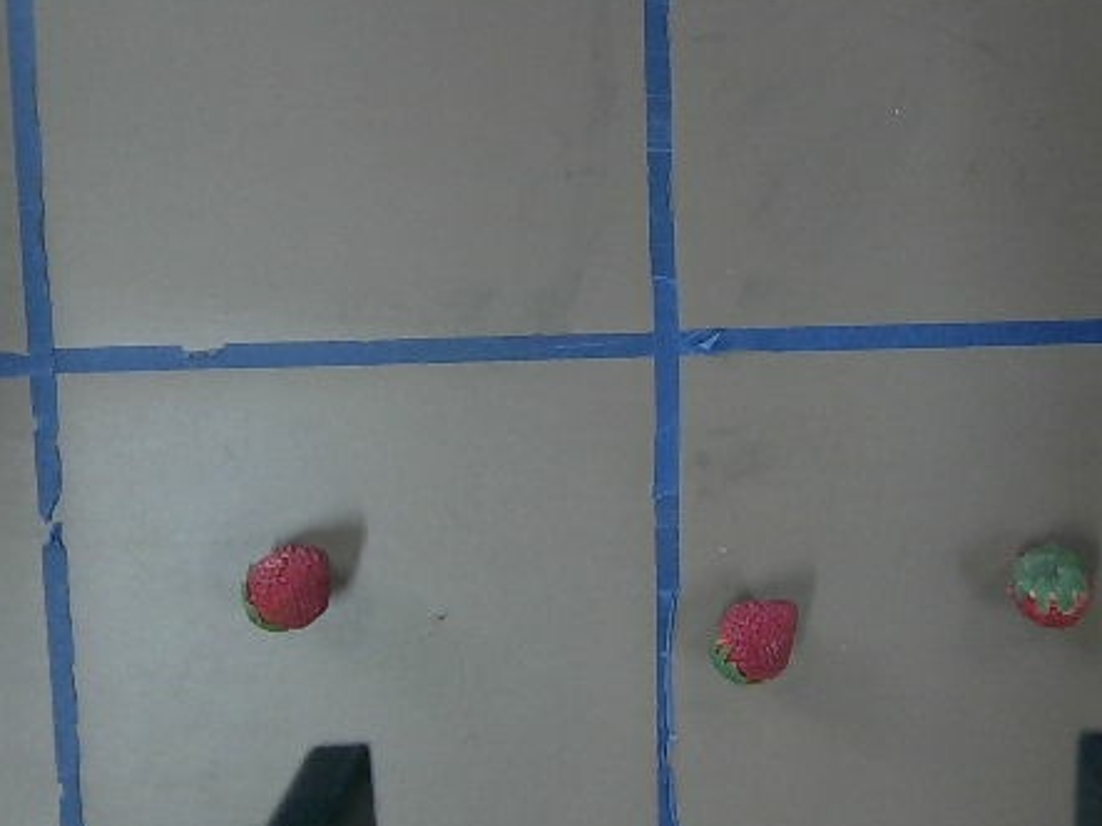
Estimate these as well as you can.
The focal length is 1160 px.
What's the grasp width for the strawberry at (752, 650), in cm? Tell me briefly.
The physical width of the strawberry at (752, 650) comes out to 3.0 cm.
